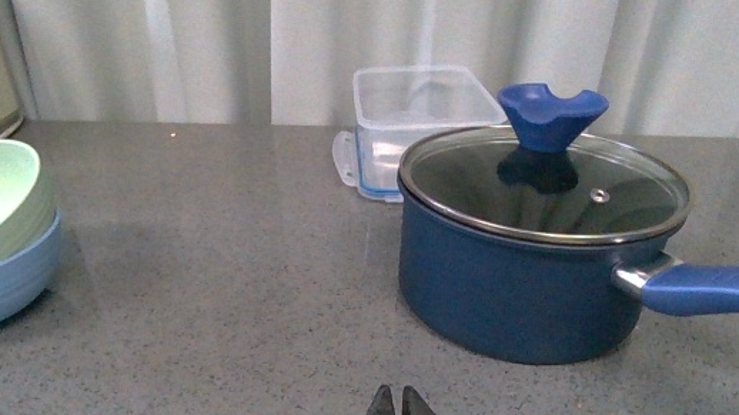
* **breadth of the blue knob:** 4.6 cm
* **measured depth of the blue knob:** 30.8 cm
